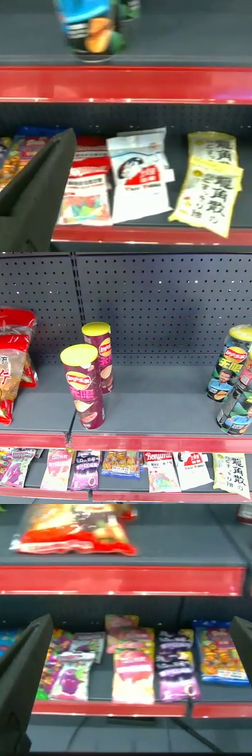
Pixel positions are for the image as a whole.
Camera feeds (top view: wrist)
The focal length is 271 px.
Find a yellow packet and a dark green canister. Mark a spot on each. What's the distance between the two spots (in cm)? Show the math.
Yellow packet: pixel (211, 192), depth ≈ 63.5 cm
Dark green canister: pixel (92, 24), depth ≈ 27.0 cm
Offset in the image plane ≈ 29.9 cm
Depth offset = 63.5 − 27.0 = 36.5 cm
Distance = √(offset in the image plane² + depth offset²) = √(29.9² + 36.5²) = 47.2 cm
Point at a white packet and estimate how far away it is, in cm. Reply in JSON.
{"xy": [142, 176], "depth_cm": 64.8}
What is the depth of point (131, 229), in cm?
60.9
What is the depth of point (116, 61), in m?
0.298
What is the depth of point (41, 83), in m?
0.306
